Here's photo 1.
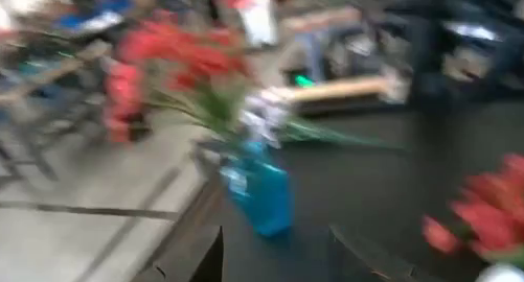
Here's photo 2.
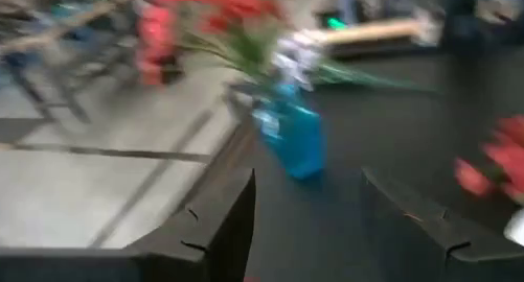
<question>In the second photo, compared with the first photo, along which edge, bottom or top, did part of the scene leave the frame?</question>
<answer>Top.</answer>
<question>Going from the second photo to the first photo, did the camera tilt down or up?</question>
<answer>Up.</answer>
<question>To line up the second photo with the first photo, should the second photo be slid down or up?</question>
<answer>Down.</answer>
